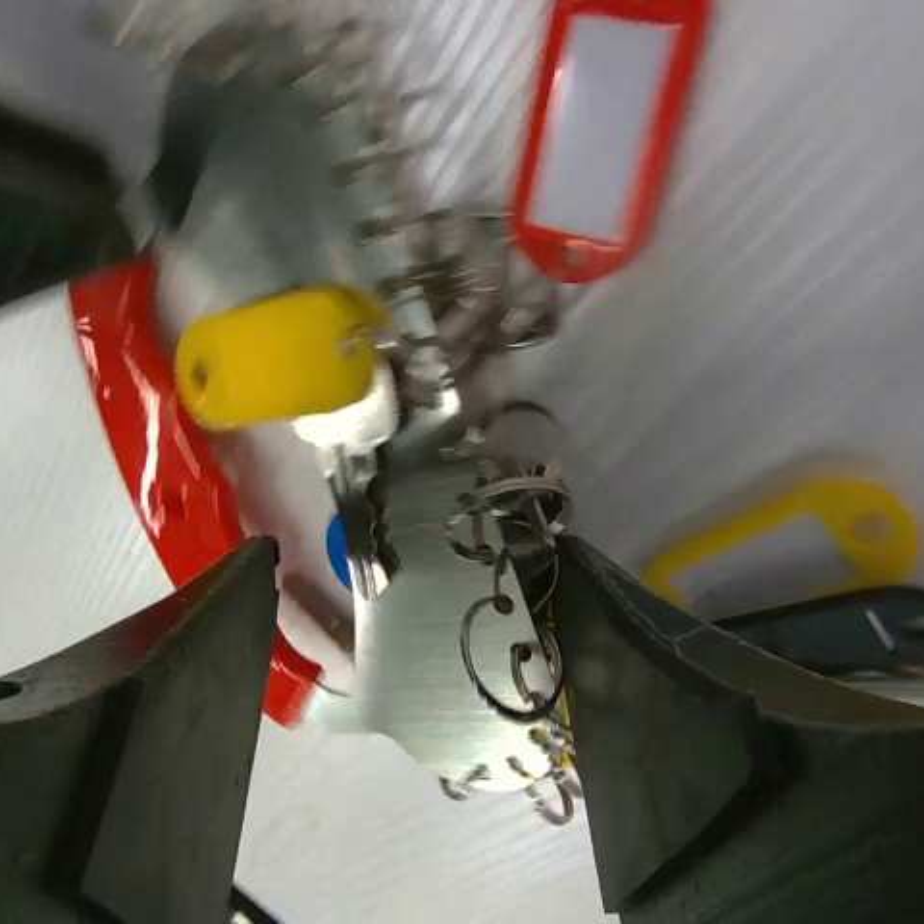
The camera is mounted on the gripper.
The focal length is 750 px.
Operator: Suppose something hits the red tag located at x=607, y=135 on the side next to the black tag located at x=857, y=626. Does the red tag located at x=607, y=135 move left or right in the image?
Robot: left
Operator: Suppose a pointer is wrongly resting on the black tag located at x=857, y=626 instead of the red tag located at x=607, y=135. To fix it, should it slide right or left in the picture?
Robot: left
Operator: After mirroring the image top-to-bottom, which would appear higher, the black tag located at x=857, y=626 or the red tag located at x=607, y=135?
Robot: the black tag
